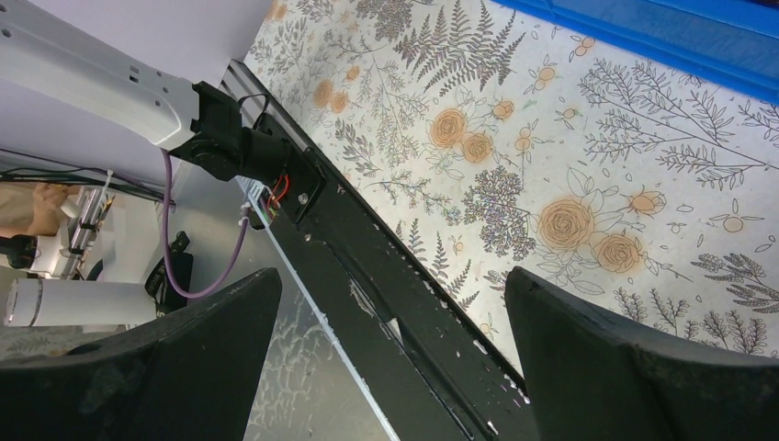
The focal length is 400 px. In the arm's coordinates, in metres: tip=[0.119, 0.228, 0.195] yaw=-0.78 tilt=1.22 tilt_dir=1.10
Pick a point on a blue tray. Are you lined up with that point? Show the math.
Blue tray: pixel (712, 37)
Where the gripper would land if lowered straight down: (559, 294)
Error right in the image ≈ 0.110 m
Error up in the image ≈ 0.122 m
Image right, in the arm's axes = (cos(yaw), sin(yaw)) = (cos(-0.78), sin(-0.78)) = (0.711, -0.703)
Image up, in the arm's axes = (-sin(yaw), cos(yaw)) = (0.703, 0.711)
Move = error right * image right + error up * image up = 0.110 * (0.711, -0.703) + 0.122 * (0.703, 0.711) = (0.164, 0.009) m
New position = tip + move = (0.119, 0.228) + (0.164, 0.009) = (0.283, 0.237) m
Length of the move = sqrt(0.164^2 + 0.009^2) = 0.164 m
Lined up (within 0.02 m)? 0.164 >= 0.02, so no
